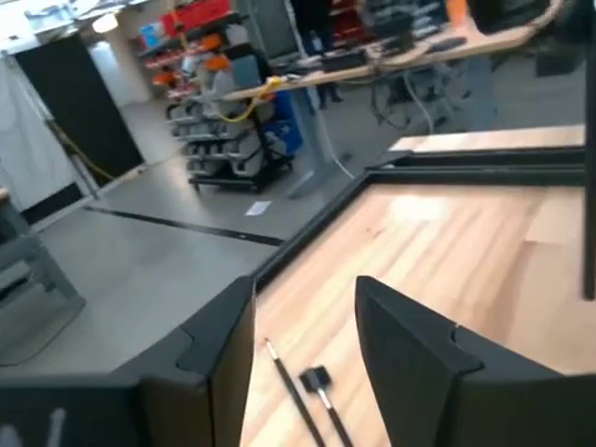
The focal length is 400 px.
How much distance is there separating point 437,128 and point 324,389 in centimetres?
255.0

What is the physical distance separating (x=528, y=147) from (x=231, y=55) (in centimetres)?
239.9

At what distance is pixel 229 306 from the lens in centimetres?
8.5

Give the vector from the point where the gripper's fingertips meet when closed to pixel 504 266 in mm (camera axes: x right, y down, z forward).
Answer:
(203, 23, 305)

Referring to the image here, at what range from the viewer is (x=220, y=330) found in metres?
0.07

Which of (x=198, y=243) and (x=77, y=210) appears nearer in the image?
(x=198, y=243)

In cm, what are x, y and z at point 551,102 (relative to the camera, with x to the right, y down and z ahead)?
(145.1, -69.5, 240.3)

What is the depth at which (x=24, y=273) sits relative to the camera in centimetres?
275.0

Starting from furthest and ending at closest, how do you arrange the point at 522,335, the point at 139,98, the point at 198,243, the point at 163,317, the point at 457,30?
the point at 139,98
the point at 198,243
the point at 163,317
the point at 457,30
the point at 522,335

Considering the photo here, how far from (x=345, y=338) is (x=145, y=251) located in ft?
9.10

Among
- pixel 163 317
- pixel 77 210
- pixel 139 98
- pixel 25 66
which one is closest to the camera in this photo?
pixel 163 317

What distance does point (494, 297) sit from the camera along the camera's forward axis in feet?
1.26

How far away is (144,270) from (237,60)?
151.5cm

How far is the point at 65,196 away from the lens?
166.71 inches

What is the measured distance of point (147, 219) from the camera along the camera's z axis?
11.465 ft

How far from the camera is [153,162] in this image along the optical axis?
498.6 cm

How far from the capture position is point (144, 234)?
3210mm

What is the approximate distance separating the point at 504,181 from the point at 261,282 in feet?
1.12

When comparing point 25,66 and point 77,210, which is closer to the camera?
point 25,66

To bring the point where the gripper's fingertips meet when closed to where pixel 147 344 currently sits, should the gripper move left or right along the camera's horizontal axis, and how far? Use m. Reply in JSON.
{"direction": "left", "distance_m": 0.747}

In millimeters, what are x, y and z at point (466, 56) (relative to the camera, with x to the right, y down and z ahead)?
(645, -644, 1597)

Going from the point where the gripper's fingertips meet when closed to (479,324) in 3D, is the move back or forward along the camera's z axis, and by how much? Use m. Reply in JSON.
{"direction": "forward", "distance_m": 0.252}

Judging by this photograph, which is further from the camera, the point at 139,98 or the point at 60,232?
the point at 139,98

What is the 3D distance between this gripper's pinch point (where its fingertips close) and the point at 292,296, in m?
0.38

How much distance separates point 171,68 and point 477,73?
2.30 m

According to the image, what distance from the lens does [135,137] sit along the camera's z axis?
15.808ft

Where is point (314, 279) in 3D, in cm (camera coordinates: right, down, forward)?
(1.9, 6.9, 49.4)
